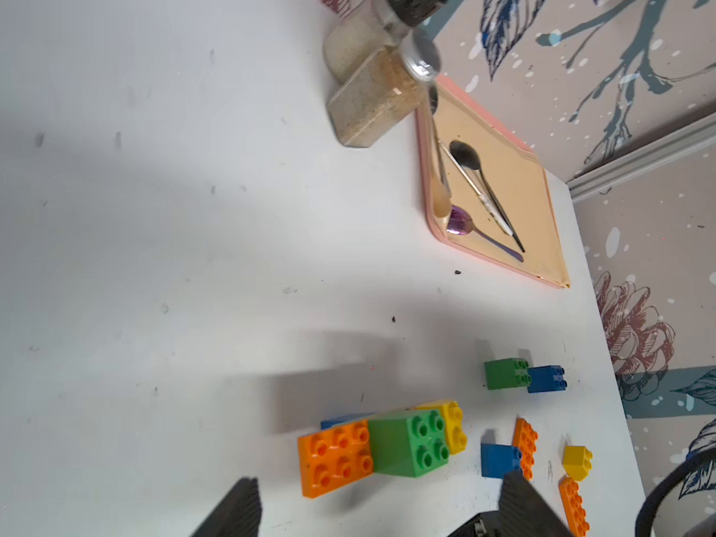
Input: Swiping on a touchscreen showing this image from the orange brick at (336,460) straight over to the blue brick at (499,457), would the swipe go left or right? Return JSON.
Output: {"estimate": "right"}
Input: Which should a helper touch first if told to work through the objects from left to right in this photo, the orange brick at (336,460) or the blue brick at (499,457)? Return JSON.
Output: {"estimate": "the orange brick"}
